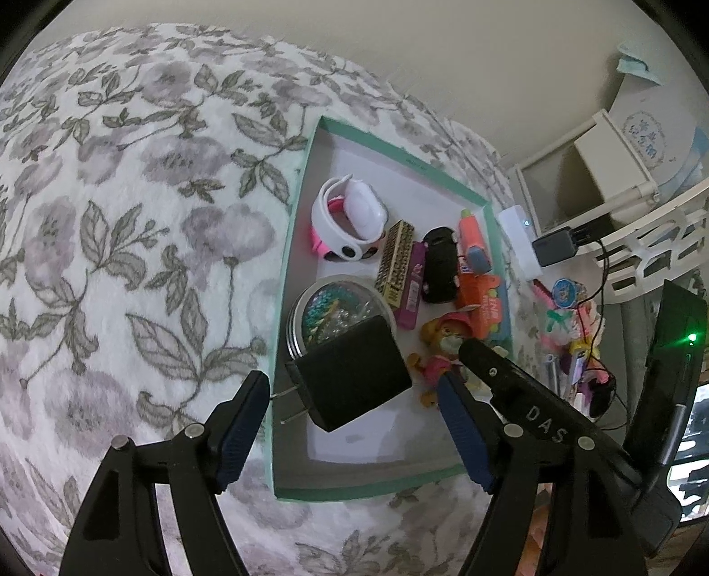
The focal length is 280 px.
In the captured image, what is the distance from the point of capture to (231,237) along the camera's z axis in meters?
0.180

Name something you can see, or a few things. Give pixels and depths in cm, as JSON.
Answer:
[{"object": "teal-rimmed box", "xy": [353, 492], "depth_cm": 14.0}, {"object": "black wall charger", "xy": [353, 377], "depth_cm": 11.4}]

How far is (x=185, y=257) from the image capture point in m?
0.160

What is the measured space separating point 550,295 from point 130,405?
1.962 ft

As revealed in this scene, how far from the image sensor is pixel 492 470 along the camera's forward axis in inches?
2.19

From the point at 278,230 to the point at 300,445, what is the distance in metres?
0.152

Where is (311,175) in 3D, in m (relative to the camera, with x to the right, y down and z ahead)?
(-0.037, -0.098, 0.225)

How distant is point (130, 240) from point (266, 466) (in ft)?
0.564

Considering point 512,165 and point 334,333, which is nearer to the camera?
point 334,333

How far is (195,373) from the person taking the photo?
143 millimetres

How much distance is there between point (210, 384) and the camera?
14.6 cm

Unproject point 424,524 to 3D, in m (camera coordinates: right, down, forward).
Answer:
(0.064, 0.210, 0.176)

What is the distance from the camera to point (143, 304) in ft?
0.452

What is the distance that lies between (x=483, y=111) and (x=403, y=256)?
42.5 centimetres

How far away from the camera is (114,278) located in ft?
0.429

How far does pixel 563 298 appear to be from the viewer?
1.344 ft

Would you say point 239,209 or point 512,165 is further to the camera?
point 512,165

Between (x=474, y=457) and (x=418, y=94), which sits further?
(x=418, y=94)
